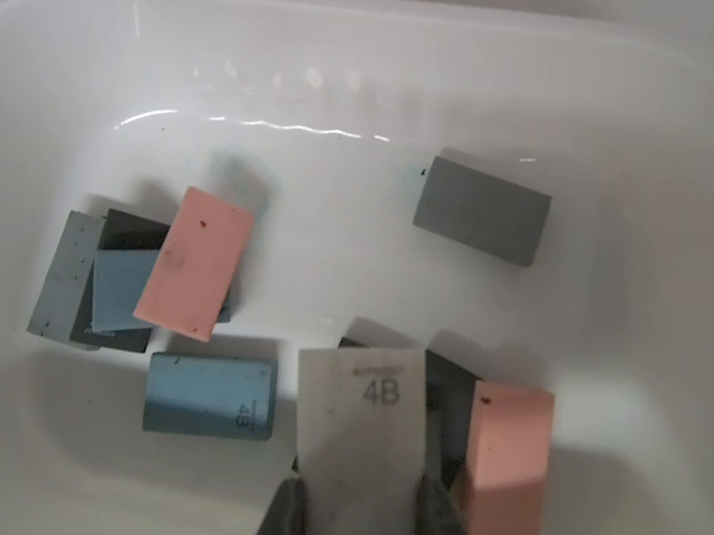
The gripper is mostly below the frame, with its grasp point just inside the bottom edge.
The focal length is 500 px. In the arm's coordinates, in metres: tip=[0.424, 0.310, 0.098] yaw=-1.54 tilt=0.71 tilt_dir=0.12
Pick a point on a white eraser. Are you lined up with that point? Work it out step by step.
White eraser: pixel (361, 388)
Spot straight below the gripper: (357, 506)
Gap right in the image ≈ 0.001 m
Gap up in the image ≈ 0.021 m
Image right, in the arm's axes = (cos(yaw), sin(yaw)) = (cos(-1.54), sin(-1.54)) = (0.031, -1.000)
Image up, in the arm's axes = (-sin(yaw), cos(yaw)) = (1.000, 0.031)
Move = gap right × image right + gap up × image up = 0.001 × (0.031, -1.000) + 0.021 × (1.000, 0.031) = (0.021, 0.000) m
New position = tip + move = (0.424, 0.310) + (0.021, 0.000) = (0.445, 0.310) m
Length of the move = √(0.021² + 0.000²) = 0.021 m
Lined up (within 0.02 m)? 0.021 ≥ 0.02, so no
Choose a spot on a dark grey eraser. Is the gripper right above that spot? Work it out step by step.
Dark grey eraser: pixel (479, 210)
Spot straight below the gripper: (357, 506)
Gap right in the image ≈ 0.039 m
Gap up in the image ≈ 0.074 m
Image right, in the arm's axes = (cos(yaw), sin(yaw)) = (cos(-1.54), sin(-1.54)) = (0.031, -1.000)
Image up, in the arm's axes = (-sin(yaw), cos(yaw)) = (1.000, 0.031)
Move = gap right × image right + gap up × image up = 0.039 × (0.031, -1.000) + 0.074 × (1.000, 0.031) = (0.075, -0.037) m
New position = tip + move = (0.424, 0.310) + (0.075, -0.037) = (0.499, 0.273) m
Length of the move = √(0.075² + (-0.037)²) = 0.084 m
Lined up (within 0.02 m)? 0.084 ≥ 0.02, so no
